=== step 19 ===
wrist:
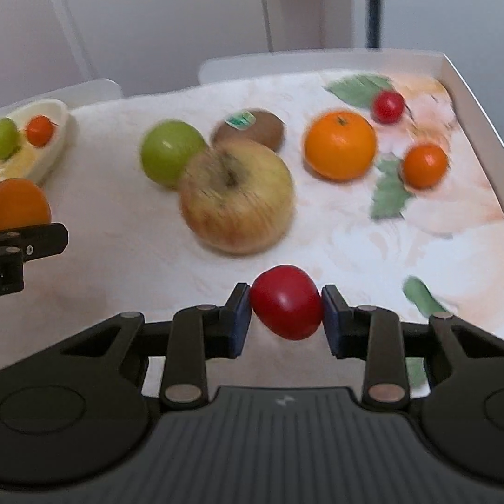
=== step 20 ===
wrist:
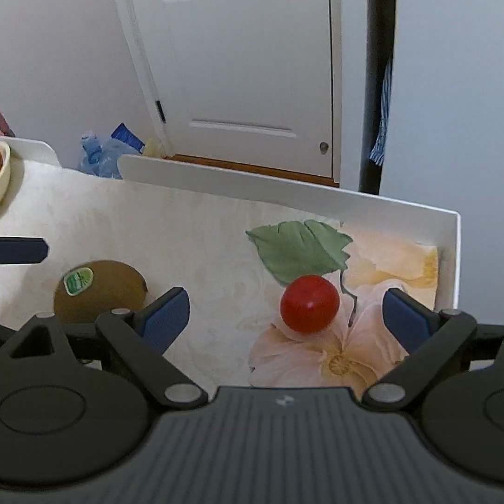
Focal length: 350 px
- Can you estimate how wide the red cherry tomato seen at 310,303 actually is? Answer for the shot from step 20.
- 3.2 cm
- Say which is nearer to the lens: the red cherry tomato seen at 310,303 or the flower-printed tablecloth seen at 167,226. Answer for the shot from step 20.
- the red cherry tomato
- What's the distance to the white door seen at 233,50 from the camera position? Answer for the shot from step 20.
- Depth: 110.8 cm.
